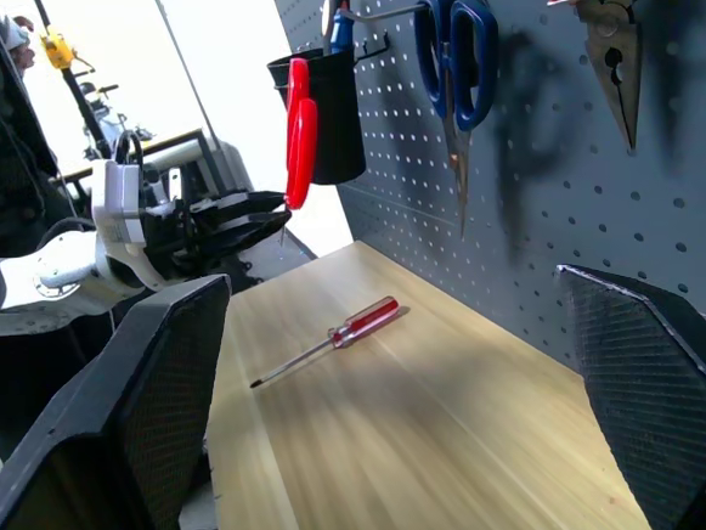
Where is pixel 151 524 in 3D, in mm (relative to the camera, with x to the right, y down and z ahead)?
(-27, 35, 65)

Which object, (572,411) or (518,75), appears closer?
(518,75)

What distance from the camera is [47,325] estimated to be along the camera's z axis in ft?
1.35

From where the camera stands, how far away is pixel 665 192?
0.24m

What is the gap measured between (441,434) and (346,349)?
0.18m

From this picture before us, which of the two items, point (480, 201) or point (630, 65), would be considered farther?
point (480, 201)

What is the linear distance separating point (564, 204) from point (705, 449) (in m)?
0.26

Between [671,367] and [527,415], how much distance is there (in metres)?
0.33

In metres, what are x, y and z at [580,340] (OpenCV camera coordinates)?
(0.046, 0.015, 0.097)

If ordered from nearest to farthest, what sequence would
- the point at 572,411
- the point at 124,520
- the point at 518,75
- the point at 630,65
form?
the point at 124,520 → the point at 630,65 → the point at 518,75 → the point at 572,411

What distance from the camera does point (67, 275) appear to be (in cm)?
38.3

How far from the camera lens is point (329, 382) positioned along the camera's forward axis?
493 mm

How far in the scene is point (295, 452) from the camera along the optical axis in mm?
419

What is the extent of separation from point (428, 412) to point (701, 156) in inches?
10.82

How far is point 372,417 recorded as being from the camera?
16.67 inches

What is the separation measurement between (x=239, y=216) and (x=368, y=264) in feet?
1.20

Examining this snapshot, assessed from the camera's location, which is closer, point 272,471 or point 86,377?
point 86,377

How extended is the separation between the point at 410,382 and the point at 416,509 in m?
0.13

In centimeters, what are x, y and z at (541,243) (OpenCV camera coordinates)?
(13.4, -1.5, 34.1)

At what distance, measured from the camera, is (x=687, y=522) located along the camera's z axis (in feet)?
0.22

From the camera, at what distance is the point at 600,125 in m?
0.25

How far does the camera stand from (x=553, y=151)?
0.961 ft

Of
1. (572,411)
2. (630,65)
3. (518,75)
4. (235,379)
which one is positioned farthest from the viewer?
(235,379)
